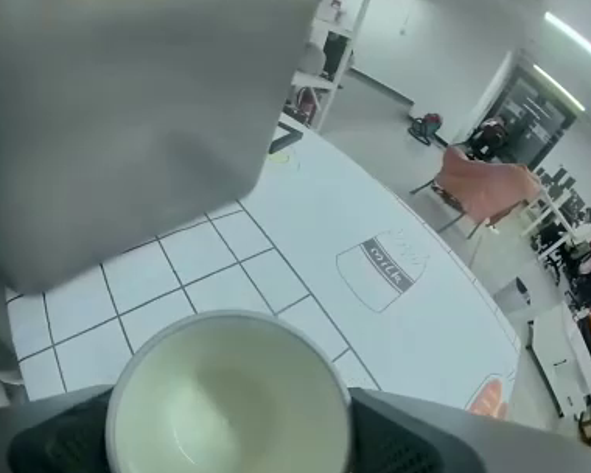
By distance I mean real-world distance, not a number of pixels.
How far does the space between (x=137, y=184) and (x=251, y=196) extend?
17.3cm

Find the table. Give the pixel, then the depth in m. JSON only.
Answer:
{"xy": [405, 325], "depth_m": 0.276}

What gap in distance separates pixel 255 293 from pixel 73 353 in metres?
0.19

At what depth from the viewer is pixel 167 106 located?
5.74 inches

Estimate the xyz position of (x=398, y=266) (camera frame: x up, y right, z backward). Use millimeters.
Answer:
(-41, 151, -338)

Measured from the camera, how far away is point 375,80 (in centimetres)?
489.6

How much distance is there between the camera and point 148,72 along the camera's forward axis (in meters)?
0.12

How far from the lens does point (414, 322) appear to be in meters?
0.28

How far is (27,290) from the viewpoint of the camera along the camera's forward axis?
12.0 centimetres

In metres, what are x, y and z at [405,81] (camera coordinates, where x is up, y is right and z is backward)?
(3.247, 2.403, -4.560)

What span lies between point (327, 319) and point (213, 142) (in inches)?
8.37

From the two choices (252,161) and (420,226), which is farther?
(420,226)

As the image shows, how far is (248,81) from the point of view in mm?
184

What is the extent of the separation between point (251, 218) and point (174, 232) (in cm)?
9.8

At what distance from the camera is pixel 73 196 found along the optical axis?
0.12m

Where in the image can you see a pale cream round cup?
[230, 427]

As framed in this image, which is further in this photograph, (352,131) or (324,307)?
(352,131)

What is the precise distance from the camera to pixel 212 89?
0.539ft
